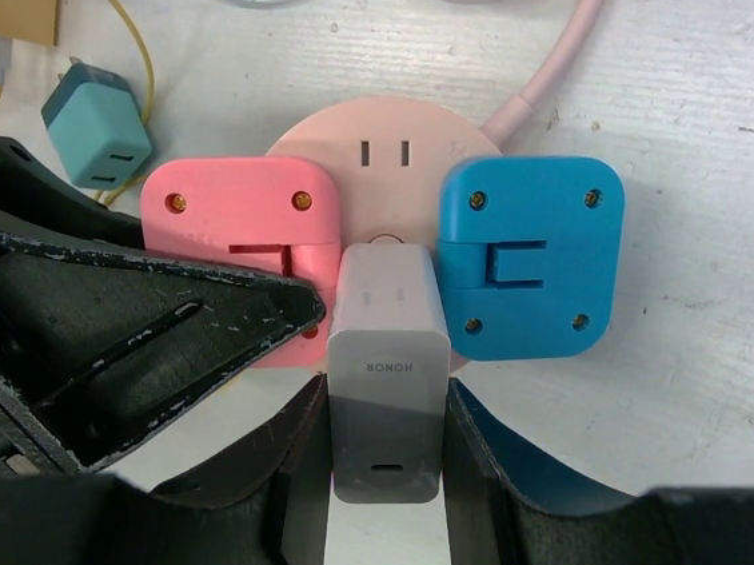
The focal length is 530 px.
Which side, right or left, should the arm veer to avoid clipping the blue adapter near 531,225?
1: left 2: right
1
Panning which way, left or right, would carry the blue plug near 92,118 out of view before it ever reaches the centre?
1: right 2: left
1
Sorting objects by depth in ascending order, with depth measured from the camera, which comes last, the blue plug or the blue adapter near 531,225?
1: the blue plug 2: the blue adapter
1
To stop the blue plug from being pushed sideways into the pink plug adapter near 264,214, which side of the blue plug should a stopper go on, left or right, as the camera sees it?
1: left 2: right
2
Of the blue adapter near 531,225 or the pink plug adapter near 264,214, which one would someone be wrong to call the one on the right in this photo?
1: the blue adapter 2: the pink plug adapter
2
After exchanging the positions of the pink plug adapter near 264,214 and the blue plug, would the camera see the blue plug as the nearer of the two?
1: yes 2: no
1
